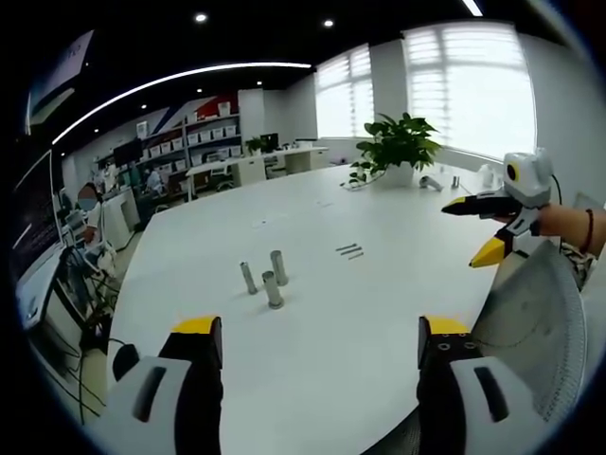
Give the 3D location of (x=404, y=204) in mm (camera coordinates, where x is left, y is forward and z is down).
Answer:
(-331, 690, -99)

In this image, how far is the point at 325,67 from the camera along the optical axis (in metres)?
3.313

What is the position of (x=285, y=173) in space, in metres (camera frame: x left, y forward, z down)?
(0.703, 4.511, -1.326)

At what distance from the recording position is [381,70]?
7.328 feet

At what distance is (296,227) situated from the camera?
1.883ft

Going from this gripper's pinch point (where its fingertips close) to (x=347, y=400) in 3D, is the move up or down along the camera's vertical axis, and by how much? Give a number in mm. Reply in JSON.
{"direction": "down", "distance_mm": 136}

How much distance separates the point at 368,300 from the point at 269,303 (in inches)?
6.54

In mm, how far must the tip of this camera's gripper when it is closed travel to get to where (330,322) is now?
181

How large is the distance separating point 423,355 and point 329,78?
15.360 feet

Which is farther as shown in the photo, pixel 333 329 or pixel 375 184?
pixel 375 184

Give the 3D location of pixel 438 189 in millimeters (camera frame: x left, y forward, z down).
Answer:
(-603, 833, -204)

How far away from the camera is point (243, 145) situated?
4.796 metres

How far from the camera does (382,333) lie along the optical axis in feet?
0.817

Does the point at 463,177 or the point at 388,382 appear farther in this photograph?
the point at 463,177

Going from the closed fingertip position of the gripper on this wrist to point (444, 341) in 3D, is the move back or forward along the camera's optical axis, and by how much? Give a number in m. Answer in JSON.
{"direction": "back", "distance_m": 0.042}

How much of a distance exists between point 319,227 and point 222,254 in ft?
0.887

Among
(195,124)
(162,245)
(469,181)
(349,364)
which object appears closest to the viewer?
(349,364)

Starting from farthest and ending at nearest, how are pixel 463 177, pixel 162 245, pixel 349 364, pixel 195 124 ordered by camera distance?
1. pixel 195 124
2. pixel 463 177
3. pixel 162 245
4. pixel 349 364

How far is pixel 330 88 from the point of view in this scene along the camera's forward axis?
344.8 centimetres

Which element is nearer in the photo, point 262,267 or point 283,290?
point 283,290

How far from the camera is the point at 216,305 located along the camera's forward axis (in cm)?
31.1

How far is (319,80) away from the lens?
11.862 ft

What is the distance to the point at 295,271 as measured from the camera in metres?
0.394

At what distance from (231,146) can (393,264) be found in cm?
540.7

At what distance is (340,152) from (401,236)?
12.005 feet

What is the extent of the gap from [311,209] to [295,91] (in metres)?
5.318

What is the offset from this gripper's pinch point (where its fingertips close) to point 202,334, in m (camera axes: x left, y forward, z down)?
(0.062, -0.034, -0.005)
